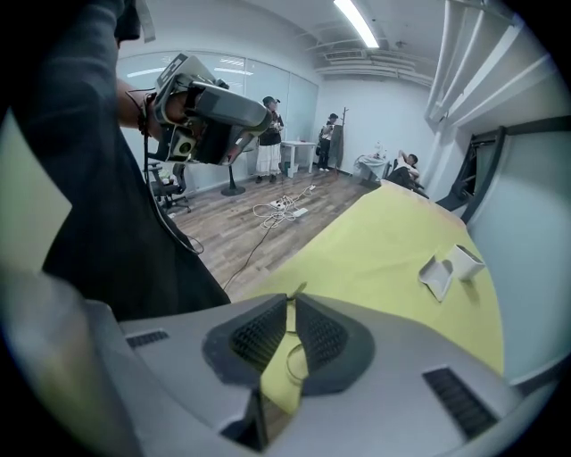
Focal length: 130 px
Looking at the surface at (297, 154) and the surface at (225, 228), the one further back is the surface at (297, 154).
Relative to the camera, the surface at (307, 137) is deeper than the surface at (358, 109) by 94 centimeters.
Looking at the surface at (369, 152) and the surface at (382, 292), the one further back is the surface at (369, 152).
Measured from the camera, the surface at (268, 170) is 241 centimeters away.
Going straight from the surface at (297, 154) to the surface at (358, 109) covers 182 centimeters.
